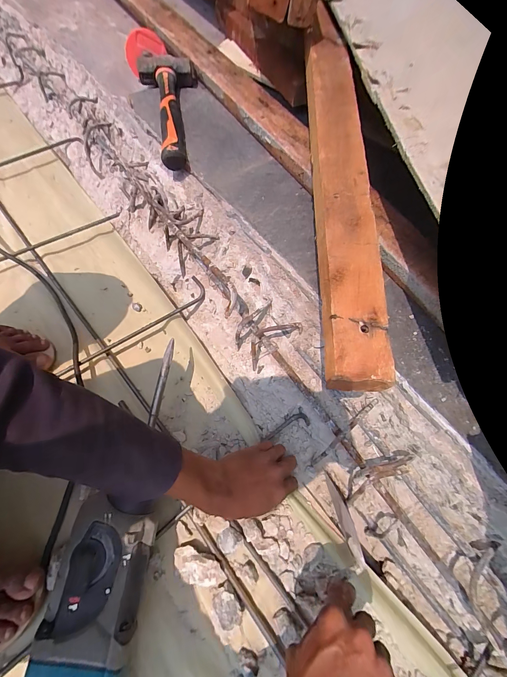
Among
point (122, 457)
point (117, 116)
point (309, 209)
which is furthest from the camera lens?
point (117, 116)

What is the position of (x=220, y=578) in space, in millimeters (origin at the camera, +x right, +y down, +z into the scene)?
(-42, 301, 357)

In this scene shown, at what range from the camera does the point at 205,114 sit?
1.771ft

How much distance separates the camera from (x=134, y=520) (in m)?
0.308

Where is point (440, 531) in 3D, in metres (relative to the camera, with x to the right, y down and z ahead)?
(0.235, 0.241, 0.353)

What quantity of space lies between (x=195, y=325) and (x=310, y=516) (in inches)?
13.67

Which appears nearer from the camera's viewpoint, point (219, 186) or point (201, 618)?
point (201, 618)

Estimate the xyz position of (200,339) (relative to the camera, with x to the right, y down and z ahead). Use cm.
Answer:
(-9.5, 0.1, 50.1)

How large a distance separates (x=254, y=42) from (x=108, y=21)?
1.272 feet

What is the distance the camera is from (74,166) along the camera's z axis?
2.016 ft

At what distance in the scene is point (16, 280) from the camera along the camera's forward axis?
497 millimetres

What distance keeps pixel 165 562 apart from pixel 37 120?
955 millimetres

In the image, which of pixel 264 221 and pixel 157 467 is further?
pixel 264 221

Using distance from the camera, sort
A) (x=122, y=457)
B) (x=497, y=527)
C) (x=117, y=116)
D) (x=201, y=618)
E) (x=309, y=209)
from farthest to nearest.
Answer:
(x=117, y=116)
(x=309, y=209)
(x=201, y=618)
(x=497, y=527)
(x=122, y=457)

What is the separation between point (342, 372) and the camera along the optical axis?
0.235 m

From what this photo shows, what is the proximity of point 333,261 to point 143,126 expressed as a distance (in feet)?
1.603

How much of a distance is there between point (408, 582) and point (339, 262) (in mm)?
444

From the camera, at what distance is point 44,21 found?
630mm

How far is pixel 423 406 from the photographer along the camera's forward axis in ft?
1.072

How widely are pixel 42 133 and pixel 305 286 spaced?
0.750 meters

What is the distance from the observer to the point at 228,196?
44.2cm

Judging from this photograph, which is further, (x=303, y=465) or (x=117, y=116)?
(x=117, y=116)

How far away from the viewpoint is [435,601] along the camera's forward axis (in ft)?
1.200
